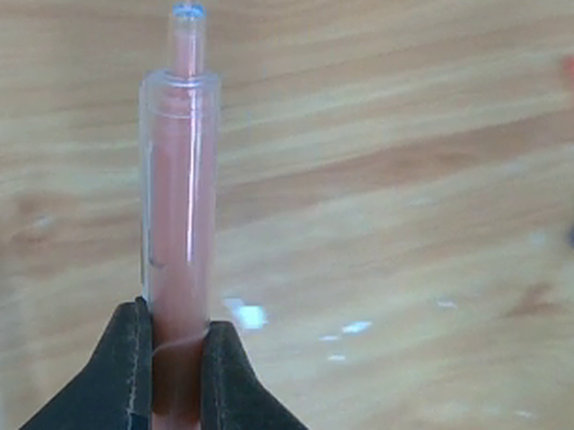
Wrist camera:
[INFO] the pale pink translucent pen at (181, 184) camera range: 116 mm
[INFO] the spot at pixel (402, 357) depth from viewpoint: 280 mm
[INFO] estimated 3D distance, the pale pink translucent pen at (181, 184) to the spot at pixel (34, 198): 138 mm
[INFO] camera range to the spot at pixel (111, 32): 247 mm
